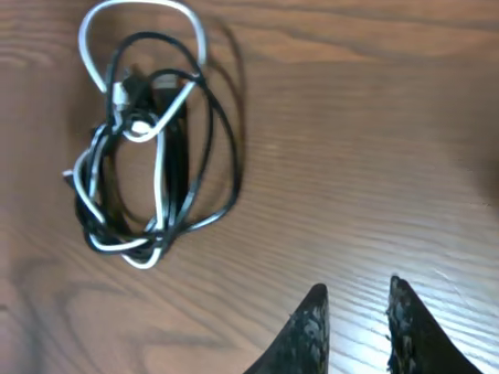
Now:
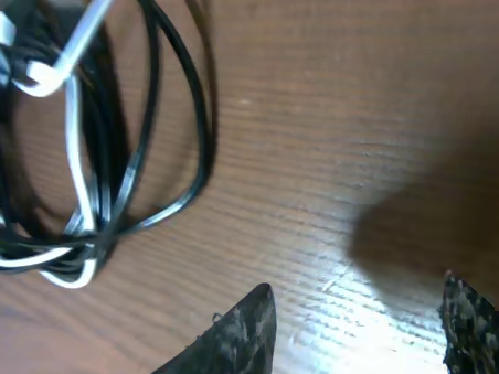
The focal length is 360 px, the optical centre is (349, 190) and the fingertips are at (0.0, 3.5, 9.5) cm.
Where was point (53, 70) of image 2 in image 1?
[151, 126]
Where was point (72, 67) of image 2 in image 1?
[163, 126]
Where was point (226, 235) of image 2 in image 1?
[256, 231]
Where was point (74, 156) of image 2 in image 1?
[157, 181]
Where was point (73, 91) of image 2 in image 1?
[161, 140]
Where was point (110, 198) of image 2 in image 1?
[175, 210]
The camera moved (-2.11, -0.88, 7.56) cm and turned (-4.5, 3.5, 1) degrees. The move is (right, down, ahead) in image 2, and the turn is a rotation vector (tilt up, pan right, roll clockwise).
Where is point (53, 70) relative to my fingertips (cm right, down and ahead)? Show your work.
Same point in image 1: (151, 126)
Lens distortion: small
Corrected for the turn = (151, 126) rotated by (4.5, -3.5, -1) degrees = (116, 97)
Parallax in x = 116 - 53 = 63 px
Pixels from centre = 116 - 349 = -233 px
Depth = (focal length * move right - pixels from centre * move ahead) / parallax = (360 * (-2.11) - (-233) * 7.56) / 63 = (-759.6 - (-1761.48)) / 63 = 1001.88 / 63 = 15.9 cm
Right of the camera: about -13.3 cm
Down from the camera: about -5.4 cm
Offset = (right, down, depth) - fingertips = (-13.3, -5.4, 15.9) - (0.0, 3.5, 9.5) = (-13.3, -8.9, 6.4) cm
Between the fingers? no
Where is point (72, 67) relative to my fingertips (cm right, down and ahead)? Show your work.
Same point in image 1: (163, 126)
Lens distortion: small
Corrected for the turn = (163, 126) rotated by (4.5, -3.5, -1) degrees = (129, 97)
Parallax in x = 129 - 72 = 57 px
Pixels from centre = 129 - 349 = -220 px
Depth = (focal length * move right - pixels from centre * move ahead) / parallax = (360 * (-2.11) - (-220) * 7.56) / 57 = (-759.6 - (-1663.2)) / 57 = 903.6 / 57 = 15.9 cm
Right of the camera: about -12.5 cm
Down from the camera: about -5.5 cm
Offset = (right, down, depth) - fingertips = (-12.5, -5.5, 15.9) - (0.0, 3.5, 9.5) = (-12.5, -9.0, 6.4) cm
Between the fingers? no
